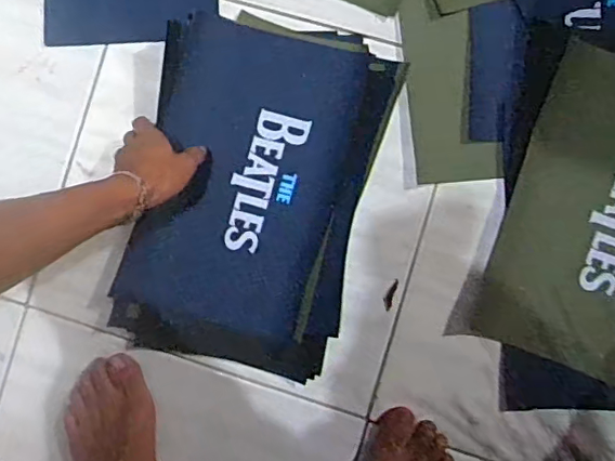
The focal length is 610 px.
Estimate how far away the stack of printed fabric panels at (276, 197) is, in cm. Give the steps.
Endpoints: (288, 37), (210, 357)
Real span: about 36.1 cm
Span in the image = sqrt((288 - 210)^2 + (357 - 37)^2) = 329 px
Distance = focal length * real span / span in the image = 610 * 36.1 / 329 = 66.9 cm
